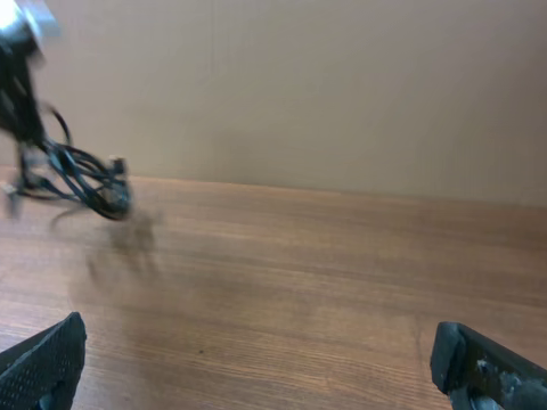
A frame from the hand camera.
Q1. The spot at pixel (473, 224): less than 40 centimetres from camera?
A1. no

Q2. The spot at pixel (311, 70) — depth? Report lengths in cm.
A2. 55.8 centimetres, roughly.

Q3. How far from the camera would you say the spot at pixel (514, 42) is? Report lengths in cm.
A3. It's roughly 50.2 centimetres from the lens.

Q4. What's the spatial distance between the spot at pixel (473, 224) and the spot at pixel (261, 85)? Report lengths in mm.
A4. Looks like 376 millimetres.

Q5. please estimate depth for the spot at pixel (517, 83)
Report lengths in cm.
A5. It's roughly 52.2 centimetres from the lens.

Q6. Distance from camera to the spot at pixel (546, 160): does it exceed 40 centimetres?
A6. yes

